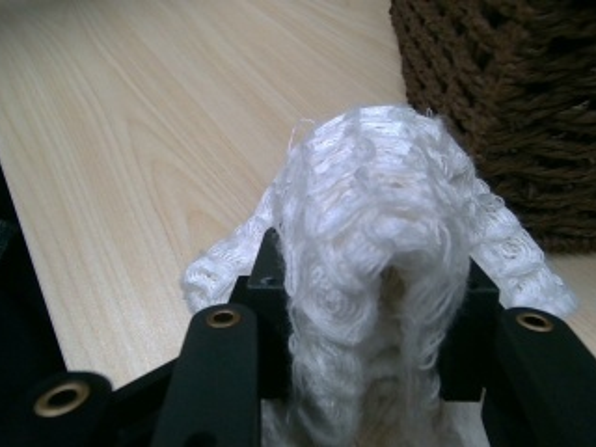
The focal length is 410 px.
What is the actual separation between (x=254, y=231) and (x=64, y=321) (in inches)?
3.96

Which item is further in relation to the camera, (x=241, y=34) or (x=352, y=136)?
(x=241, y=34)

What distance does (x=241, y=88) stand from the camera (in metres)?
0.239

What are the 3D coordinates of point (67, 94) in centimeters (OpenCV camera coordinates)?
(-14.1, -7.9, 25.2)

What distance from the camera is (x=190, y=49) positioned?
270 millimetres

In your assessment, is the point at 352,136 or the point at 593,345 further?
the point at 593,345

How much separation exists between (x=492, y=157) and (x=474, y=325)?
0.252ft

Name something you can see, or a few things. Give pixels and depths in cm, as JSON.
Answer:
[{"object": "white cloth", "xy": [377, 243], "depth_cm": 6.7}, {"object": "basket wall", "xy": [572, 103], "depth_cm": 11.5}]

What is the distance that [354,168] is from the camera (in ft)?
0.261

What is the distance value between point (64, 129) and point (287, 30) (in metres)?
0.152

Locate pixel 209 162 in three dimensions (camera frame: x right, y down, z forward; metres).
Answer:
(-0.044, -0.030, 0.205)

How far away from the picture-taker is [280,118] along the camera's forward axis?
220 millimetres

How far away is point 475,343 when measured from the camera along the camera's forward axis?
7.5cm

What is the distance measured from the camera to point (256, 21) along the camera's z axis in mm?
284

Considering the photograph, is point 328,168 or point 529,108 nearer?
point 328,168

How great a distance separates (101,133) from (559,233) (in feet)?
0.752

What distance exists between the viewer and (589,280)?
148mm

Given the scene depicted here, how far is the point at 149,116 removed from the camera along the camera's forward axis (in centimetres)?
23.2
